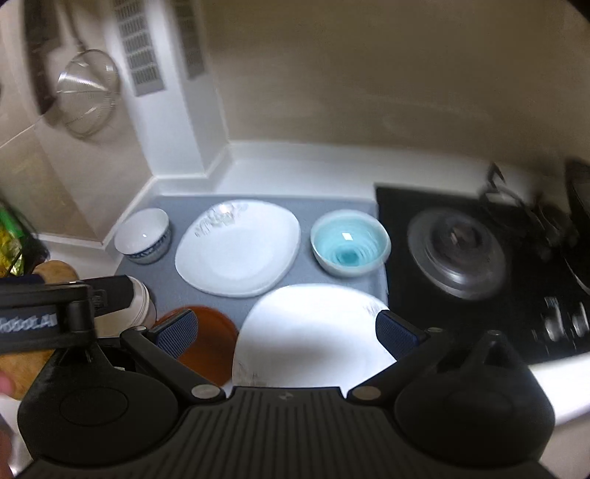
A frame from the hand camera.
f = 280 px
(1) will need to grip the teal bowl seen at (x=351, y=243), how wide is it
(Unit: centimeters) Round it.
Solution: around 12 centimeters
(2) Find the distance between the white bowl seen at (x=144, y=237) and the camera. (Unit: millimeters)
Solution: around 447 millimeters
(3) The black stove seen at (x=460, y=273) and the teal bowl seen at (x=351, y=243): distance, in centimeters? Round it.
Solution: around 20 centimeters
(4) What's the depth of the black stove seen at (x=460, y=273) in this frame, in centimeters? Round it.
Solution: around 39 centimeters
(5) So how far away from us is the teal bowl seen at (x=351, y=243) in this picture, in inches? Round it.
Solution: around 18 inches
